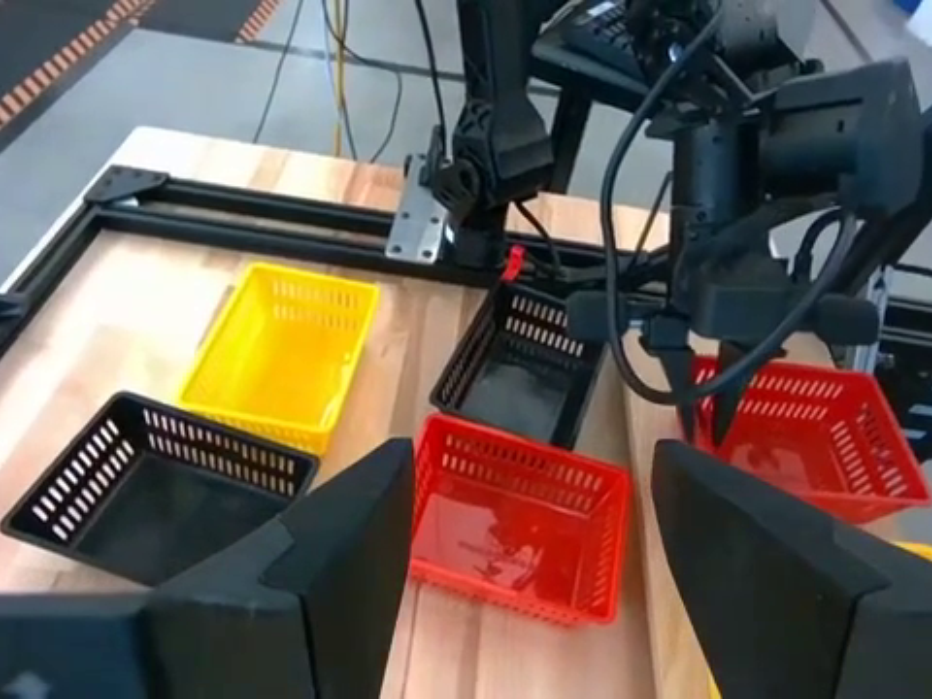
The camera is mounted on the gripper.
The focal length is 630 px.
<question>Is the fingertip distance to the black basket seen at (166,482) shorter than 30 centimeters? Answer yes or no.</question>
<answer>no</answer>
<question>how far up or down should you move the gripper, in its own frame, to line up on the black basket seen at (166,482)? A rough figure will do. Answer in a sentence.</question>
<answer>You'd move 19 centimeters down.</answer>
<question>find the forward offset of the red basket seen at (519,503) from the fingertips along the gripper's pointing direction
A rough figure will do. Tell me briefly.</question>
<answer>Close to 32 centimeters.</answer>
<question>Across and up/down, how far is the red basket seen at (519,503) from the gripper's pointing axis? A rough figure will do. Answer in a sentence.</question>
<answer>Go 2 centimeters right and 22 centimeters down.</answer>
